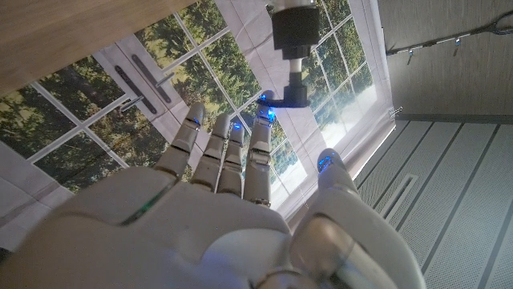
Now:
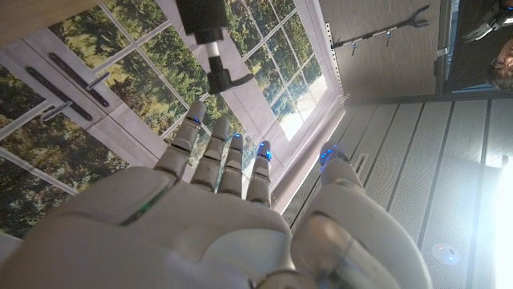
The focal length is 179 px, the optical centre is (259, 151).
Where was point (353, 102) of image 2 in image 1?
[405, 116]
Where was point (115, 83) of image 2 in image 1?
[177, 82]
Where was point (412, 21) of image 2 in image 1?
[492, 27]
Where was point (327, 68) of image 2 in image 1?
[379, 78]
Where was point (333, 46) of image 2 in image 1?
[386, 54]
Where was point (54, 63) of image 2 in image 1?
[134, 63]
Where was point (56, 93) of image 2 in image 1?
[133, 88]
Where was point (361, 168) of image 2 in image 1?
[407, 191]
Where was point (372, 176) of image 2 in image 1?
[420, 201]
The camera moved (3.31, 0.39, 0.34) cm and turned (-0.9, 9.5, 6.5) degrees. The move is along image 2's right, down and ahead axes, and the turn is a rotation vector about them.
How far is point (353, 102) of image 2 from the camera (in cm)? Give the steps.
In image 1: (405, 116)
Lens distortion: small
Without the rotation = (405, 116) rotated by (0.9, -9.5, -6.5) degrees = (357, 104)
Disparity in x = 357 - 353 = 4 px, too small to triangulate
Depth by eye ≈ 218.9 cm
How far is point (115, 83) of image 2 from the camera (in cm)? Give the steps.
In image 1: (177, 82)
Lens distortion: small, but non-square pixels can throw off triangulation
Depth by eye ≈ 43.2 cm
